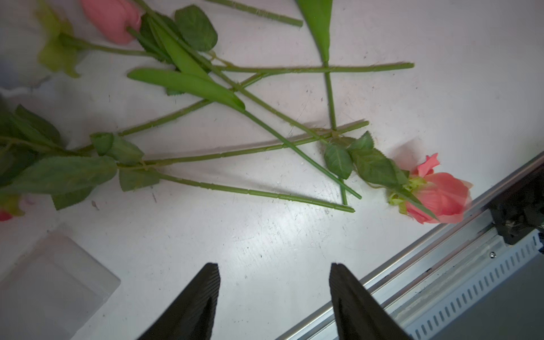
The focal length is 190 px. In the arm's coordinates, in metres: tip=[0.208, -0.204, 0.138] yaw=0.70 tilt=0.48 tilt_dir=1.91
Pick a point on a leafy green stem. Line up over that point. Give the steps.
Leafy green stem: at (403, 65)
Going straight down, the gripper lands at: (253, 210)
Gap right in the image ≈ 0.188 m
Gap up in the image ≈ 0.164 m
Image right, in the arm's axes = (cos(yaw), sin(yaw)) = (cos(0.70), sin(0.70)) = (0.765, 0.644)
Image up, in the arm's axes = (-sin(yaw), cos(yaw)) = (-0.644, 0.765)
Move = gap right · image right + gap up · image up = 0.188 · (0.765, 0.644) + 0.164 · (-0.644, 0.765) = (0.038, 0.247) m
Goal = tip + move = (0.208, -0.204) + (0.038, 0.247) = (0.246, 0.043) m
Length of the move = √(0.038² + 0.247²) = 0.250 m
Already lined up (within 0.02 m)? 0.250 ≥ 0.02, so no
